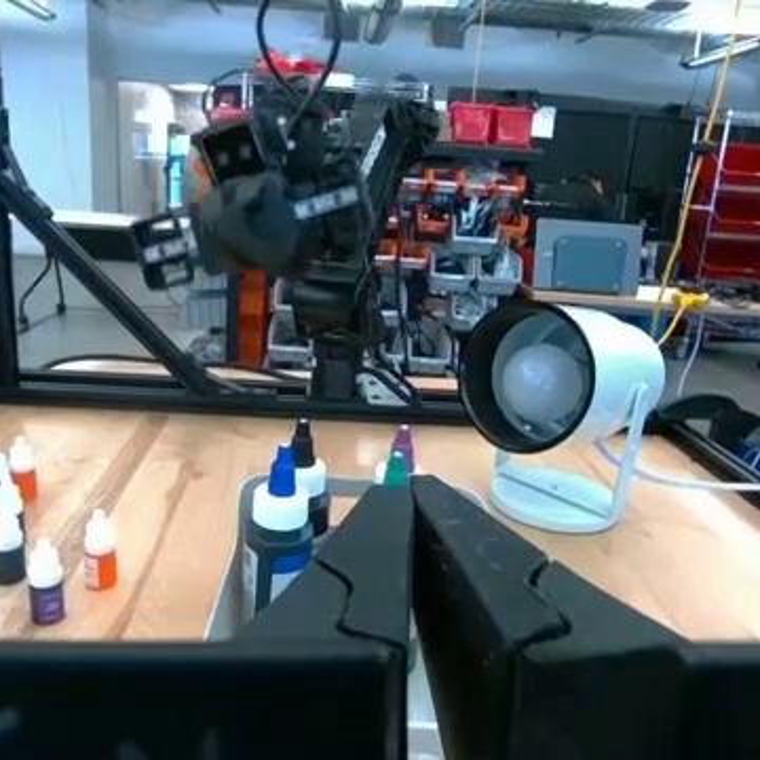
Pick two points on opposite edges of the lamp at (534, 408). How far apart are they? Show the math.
Physical size ≈ 14.1 cm
Opposite edges: (460, 384), (641, 443)
Size in the image = √((641 - 460)² + (443 - 384)²) = 190 px
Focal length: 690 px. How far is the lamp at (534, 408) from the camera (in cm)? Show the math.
Depth = focal length · physical size / size in the image = 690 · 14.1 / 190 = 51.2 cm
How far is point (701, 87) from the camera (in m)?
4.430
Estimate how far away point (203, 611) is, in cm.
40.6
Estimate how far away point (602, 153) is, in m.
4.295
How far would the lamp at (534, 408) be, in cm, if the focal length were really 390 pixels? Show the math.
Depth = focal length · physical size / size in the image = 390 · 14.1 / 190 = 28.9 cm
